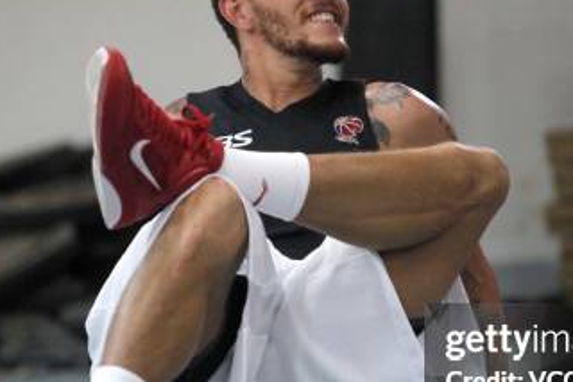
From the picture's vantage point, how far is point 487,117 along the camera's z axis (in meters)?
19.1

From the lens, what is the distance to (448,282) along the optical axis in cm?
641

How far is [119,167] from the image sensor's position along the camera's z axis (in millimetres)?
5641

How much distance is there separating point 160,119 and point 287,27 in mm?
1689

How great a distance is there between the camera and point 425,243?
249 inches

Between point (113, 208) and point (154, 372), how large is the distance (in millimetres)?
294

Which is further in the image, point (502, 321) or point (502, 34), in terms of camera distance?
point (502, 34)

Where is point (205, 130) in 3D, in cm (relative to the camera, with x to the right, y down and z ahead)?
(-14, -10, 589)

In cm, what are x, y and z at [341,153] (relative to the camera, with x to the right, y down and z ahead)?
(10, -7, 651)

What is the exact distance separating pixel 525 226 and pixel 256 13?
38.3 ft

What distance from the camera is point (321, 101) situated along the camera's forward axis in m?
7.33

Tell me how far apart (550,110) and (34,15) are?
10.1ft

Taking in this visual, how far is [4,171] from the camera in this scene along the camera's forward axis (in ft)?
62.5

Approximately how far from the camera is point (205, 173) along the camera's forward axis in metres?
5.80

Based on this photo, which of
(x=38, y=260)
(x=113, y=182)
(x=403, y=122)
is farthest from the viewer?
(x=38, y=260)

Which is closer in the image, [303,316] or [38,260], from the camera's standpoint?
[303,316]

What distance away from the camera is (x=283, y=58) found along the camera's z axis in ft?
24.0

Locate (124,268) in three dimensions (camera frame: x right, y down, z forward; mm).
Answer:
(-284, 135, 6073)

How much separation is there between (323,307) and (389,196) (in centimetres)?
31

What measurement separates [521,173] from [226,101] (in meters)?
11.8

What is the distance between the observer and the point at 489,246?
19080 mm

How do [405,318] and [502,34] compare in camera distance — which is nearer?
[405,318]

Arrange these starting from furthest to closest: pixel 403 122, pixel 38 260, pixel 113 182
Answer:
pixel 38 260 > pixel 403 122 > pixel 113 182
